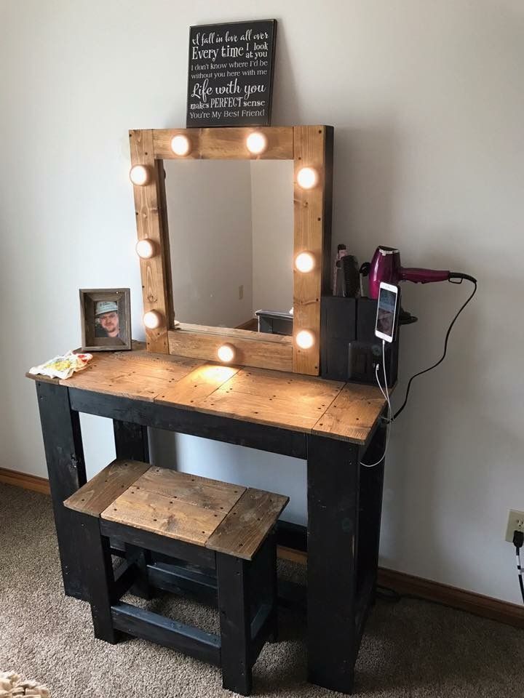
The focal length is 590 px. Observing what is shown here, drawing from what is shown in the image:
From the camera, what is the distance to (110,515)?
5.15 ft

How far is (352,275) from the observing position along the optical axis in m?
1.56

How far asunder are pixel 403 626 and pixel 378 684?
232 mm

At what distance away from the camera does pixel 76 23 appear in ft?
5.98

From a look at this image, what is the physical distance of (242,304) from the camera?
1.74 meters

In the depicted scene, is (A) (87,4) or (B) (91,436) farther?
(B) (91,436)

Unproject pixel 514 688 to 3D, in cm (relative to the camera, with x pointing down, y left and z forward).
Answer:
(92, -68, 160)

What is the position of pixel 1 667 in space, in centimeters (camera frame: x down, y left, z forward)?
(91, 75, 170)

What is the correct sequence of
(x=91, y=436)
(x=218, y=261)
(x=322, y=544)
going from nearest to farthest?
(x=322, y=544)
(x=218, y=261)
(x=91, y=436)

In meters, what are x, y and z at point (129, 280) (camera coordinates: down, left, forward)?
(-0.23, 0.45, 2.01)

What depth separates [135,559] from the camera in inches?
74.7

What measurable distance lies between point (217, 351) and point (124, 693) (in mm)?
970

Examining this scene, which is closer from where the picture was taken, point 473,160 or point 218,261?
point 473,160

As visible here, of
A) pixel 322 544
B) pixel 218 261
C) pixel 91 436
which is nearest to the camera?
pixel 322 544

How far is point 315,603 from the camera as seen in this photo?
154 centimetres

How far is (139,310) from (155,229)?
36 cm

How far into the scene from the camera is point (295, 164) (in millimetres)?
1541

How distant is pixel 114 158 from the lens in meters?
1.90

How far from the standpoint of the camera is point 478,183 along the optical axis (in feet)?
4.90

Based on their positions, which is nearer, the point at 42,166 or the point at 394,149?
the point at 394,149

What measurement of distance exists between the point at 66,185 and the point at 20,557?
1324 mm

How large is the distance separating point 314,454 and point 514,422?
0.63 metres

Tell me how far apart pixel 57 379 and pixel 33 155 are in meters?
0.84
